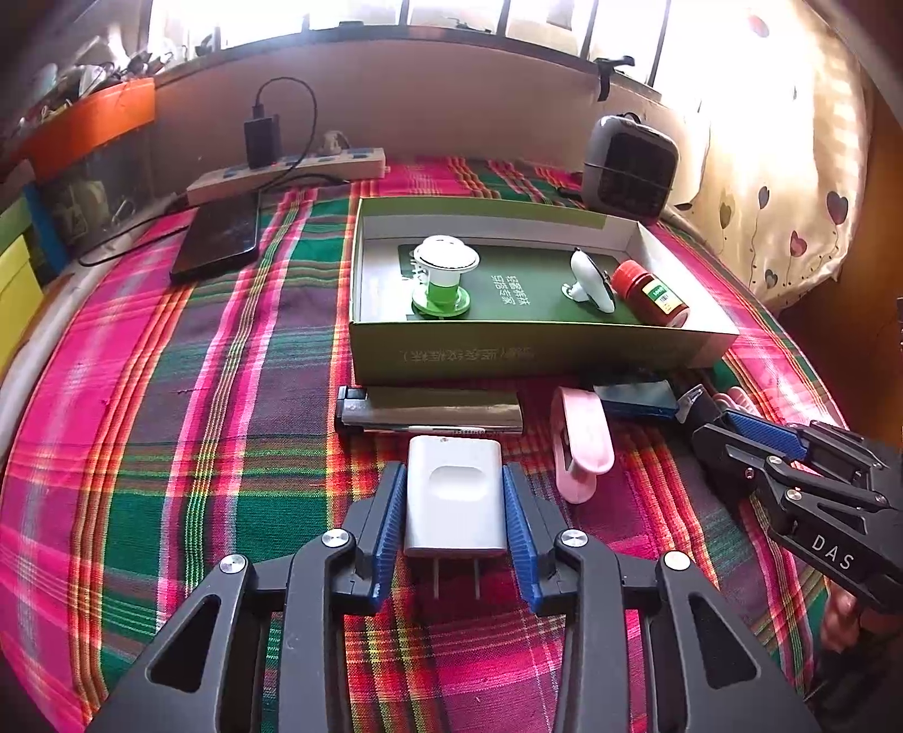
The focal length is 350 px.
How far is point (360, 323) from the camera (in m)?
0.127
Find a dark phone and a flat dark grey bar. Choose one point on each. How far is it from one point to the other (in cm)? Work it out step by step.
Dark phone: pixel (218, 237), depth ≈ 22.4 cm
Flat dark grey bar: pixel (429, 412), depth ≈ 14.0 cm
Offset in the image plane ≈ 22.9 cm
Depth offset = 22.4 − 14.0 = 8.4 cm
Straight-line distance = √(offset in the image plane² + depth offset²) = √(22.9² + 8.4²) = 24.4 cm
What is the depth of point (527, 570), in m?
0.075
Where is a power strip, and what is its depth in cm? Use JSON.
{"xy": [321, 169], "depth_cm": 32.8}
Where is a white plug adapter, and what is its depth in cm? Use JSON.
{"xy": [455, 497], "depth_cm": 10.7}
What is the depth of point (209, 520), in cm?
10.4
